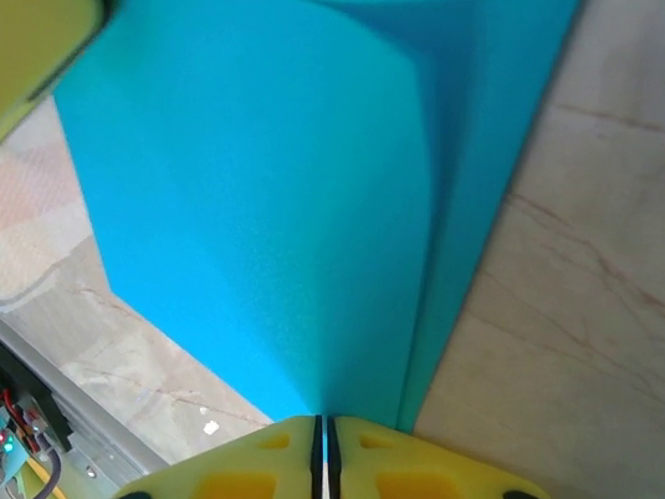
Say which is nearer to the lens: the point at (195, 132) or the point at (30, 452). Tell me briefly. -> Closer: the point at (195, 132)
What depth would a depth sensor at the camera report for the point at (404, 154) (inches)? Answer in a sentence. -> Its depth is about 2.2 in.
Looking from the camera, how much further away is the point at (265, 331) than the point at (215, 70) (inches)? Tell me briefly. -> About 1.1 in further away.
